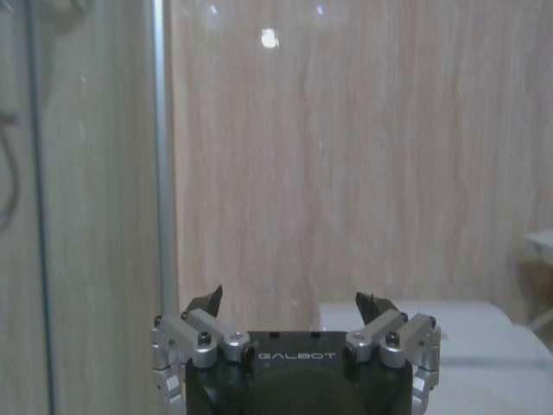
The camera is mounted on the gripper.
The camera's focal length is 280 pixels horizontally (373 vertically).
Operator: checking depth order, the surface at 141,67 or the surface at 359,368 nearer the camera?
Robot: the surface at 359,368
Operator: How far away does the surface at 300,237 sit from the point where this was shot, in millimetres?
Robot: about 747 millimeters
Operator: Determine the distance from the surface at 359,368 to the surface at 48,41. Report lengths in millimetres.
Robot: about 912 millimeters
